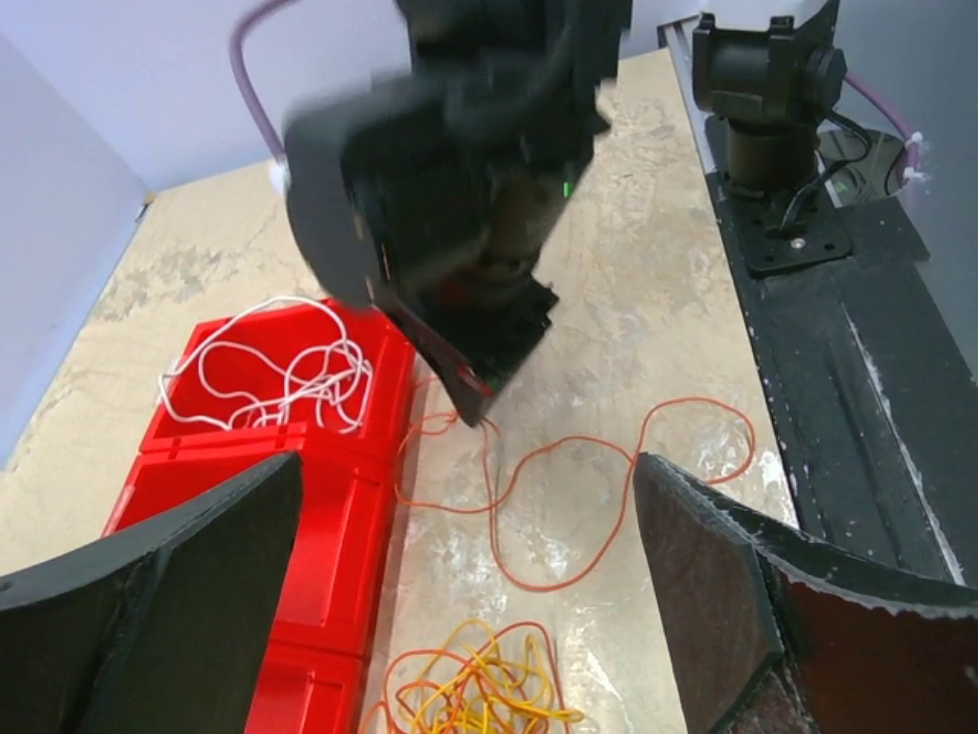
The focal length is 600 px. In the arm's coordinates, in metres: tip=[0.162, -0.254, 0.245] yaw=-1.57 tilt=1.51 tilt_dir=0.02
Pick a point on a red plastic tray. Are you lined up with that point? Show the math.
Red plastic tray: at (330, 592)
Where the gripper would land if lowered straight down: (623, 666)
Offset right in the image ≈ -0.158 m
Offset up in the image ≈ 0.042 m
Image right, in the arm's axes = (cos(yaw), sin(yaw)) = (cos(-1.57), sin(-1.57)) = (0.001, -1.000)
Image up, in the arm's axes = (-sin(yaw), cos(yaw)) = (1.000, 0.001)
Move = offset right × image right + offset up × image up = -0.158 × (0.001, -1.000) + 0.042 × (1.000, 0.001) = (0.042, 0.158) m
Goal = tip + move = (0.162, -0.254) + (0.042, 0.158) = (0.204, -0.096) m
Length of the move = √(0.042² + 0.158²) = 0.163 m
Lined up (within 0.02 m)? 0.163 ≥ 0.02, so no
